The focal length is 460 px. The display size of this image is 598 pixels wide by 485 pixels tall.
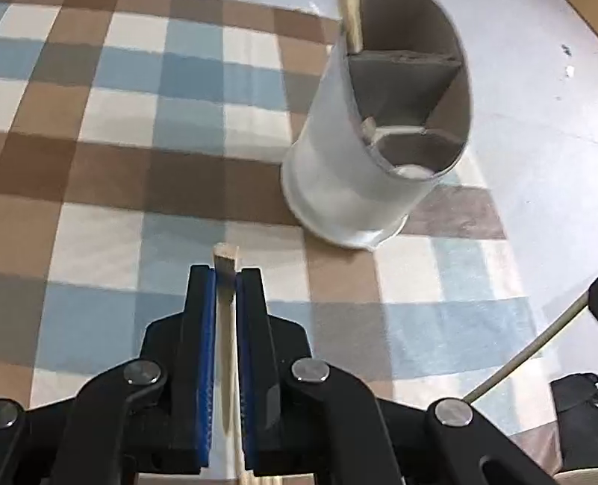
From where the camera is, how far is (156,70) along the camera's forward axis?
1.310 feet

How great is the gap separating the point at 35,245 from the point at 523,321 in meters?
0.424

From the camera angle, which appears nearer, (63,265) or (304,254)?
(63,265)

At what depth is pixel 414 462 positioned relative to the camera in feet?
0.245

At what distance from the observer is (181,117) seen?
1.253ft

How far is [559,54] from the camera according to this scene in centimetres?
167.7

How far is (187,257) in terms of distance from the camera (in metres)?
0.325

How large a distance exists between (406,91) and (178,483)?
0.301 metres

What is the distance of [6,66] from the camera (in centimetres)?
34.3

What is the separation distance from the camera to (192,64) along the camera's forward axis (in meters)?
0.419

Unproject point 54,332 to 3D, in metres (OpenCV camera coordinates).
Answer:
(-0.155, 0.064, 0.265)

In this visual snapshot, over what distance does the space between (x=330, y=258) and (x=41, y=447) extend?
1.015 feet

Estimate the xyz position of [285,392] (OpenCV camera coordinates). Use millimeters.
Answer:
(-2, 28, 83)

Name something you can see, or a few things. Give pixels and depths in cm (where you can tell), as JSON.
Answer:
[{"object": "checked table", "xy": [45, 137], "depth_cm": 32.6}, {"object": "grey three-compartment utensil holder", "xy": [380, 137], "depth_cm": 28.7}, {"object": "wooden chopstick", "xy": [226, 258]}]

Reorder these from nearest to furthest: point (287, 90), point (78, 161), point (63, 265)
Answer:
1. point (63, 265)
2. point (78, 161)
3. point (287, 90)

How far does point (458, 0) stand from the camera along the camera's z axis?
5.139 feet

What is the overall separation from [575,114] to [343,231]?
60.20 inches

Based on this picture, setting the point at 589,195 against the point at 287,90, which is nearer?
the point at 287,90
